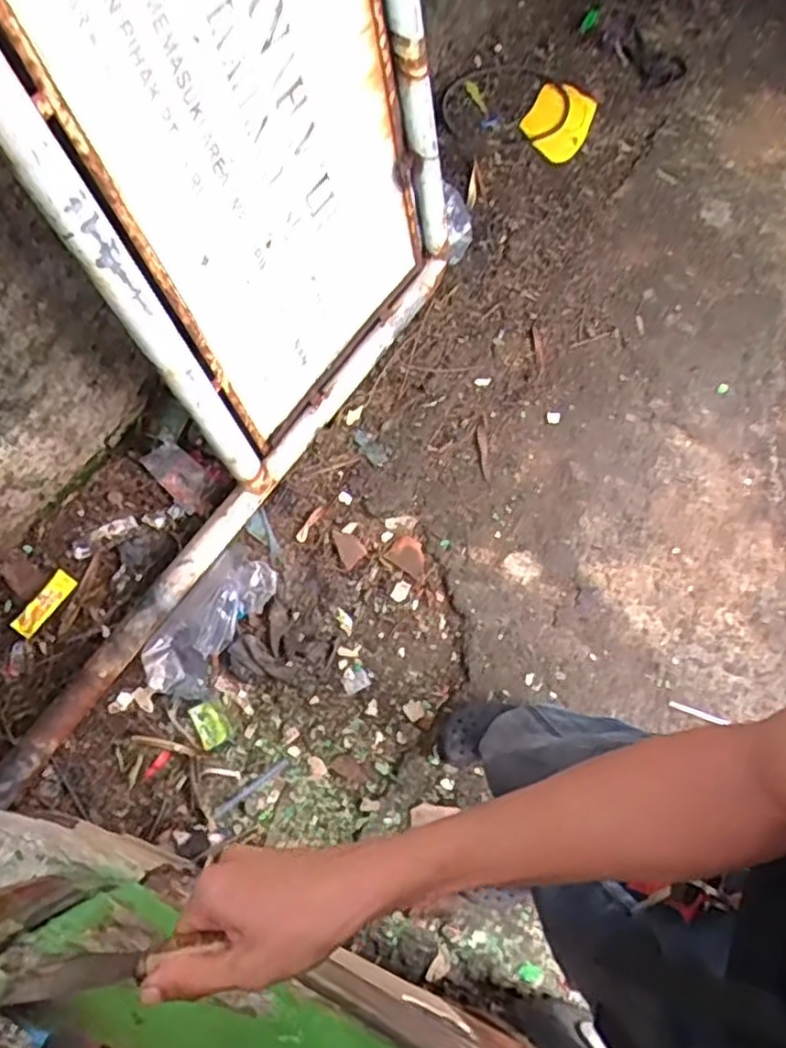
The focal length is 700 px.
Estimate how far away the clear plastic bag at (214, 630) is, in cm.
127.8
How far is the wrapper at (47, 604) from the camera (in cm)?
124.2
